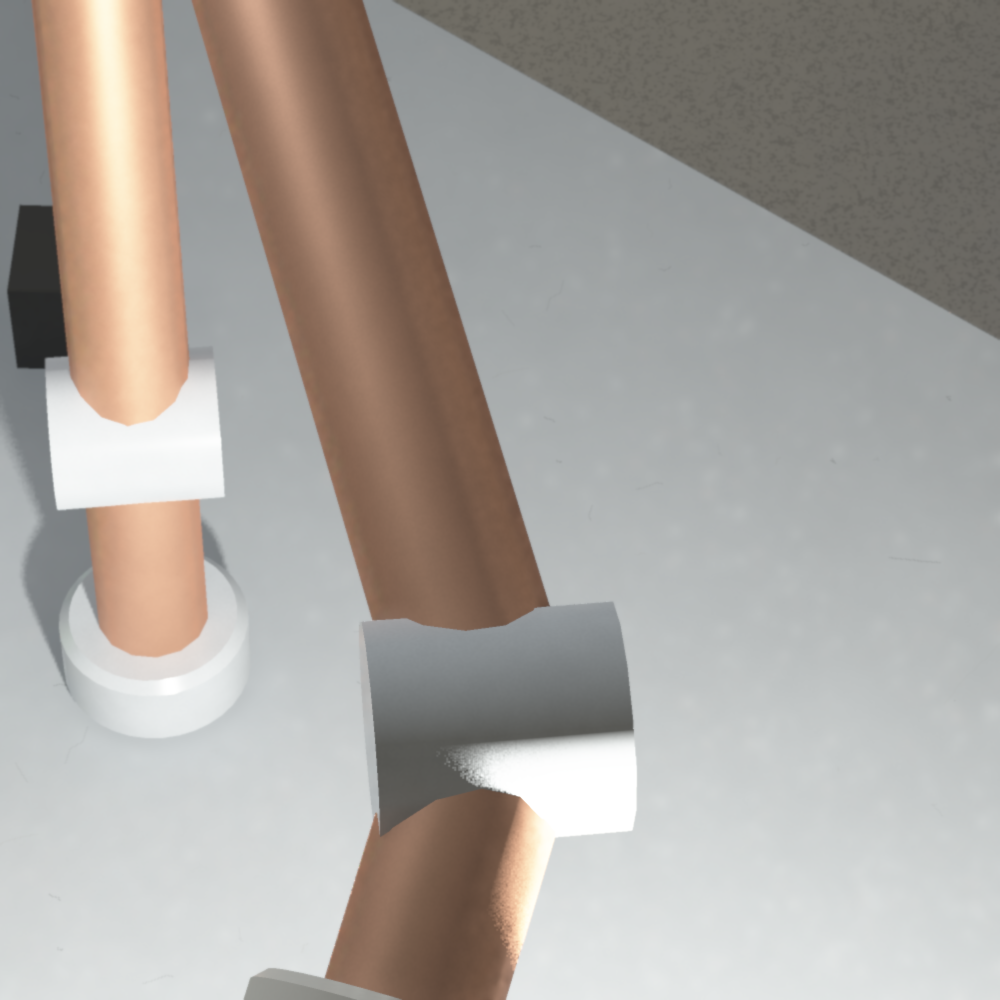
Prompt: How far is it from the spot at pixel (x=91, y=508) over to the spot at pixel (x=272, y=525)?
(A) 25 cm
(B) 69 cm
(C) 42 cm
(D) 15 cm
Response: (D) 15 cm

Prompt: Length of the straight line joining the spot at pixel (x=232, y=451) and the spot at pixel (x=237, y=645)?
(A) 13 cm
(B) 6 cm
Response: (A) 13 cm

Prompt: What margin of depth does the spot at pixel (x=929, y=98) have over the spot at pixel (x=237, y=645)?
(A) 151 cm
(B) 80 cm
Response: (A) 151 cm

Prompt: Find the distance between the spot at pixel (x=272, y=525) and the camera.
(A) 90 cm
(B) 236 cm
(C) 146 cm
(D) 381 cm
Response: (C) 146 cm

Prompt: Say the depth of the spot at pixel (x=891, y=66).
(A) 291 cm
(B) 638 cm
(C) 1400 cm
(D) 133 cm
Response: (A) 291 cm

Prompt: How far away from the viewer does the spot at pixel (x=232, y=451) sit?
(A) 148 cm
(B) 243 cm
(C) 55 cm
(D) 91 cm
Response: (A) 148 cm

